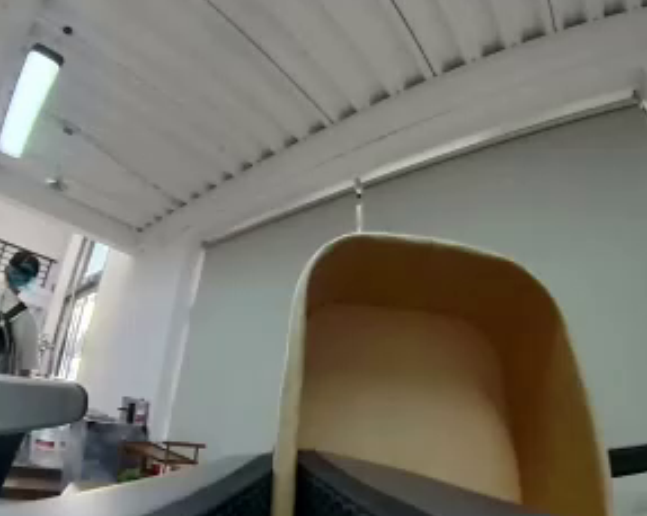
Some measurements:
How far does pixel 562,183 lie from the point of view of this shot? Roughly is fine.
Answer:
1.52 m.
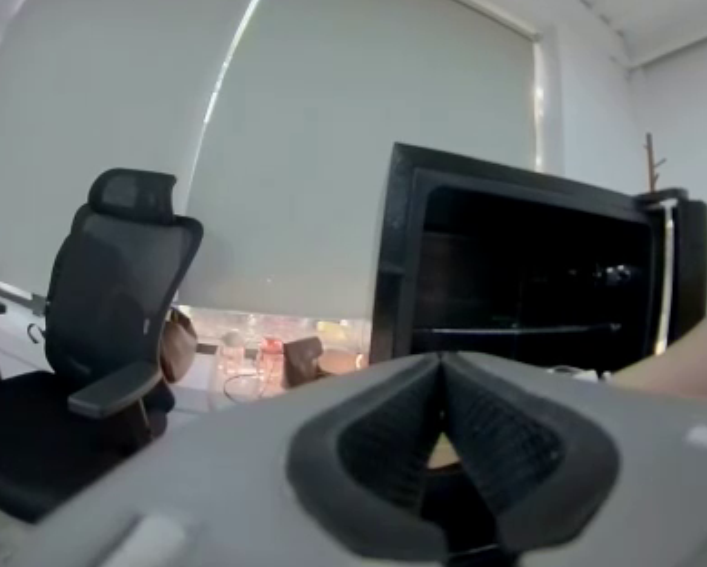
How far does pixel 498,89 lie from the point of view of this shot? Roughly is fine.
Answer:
1.15 m.
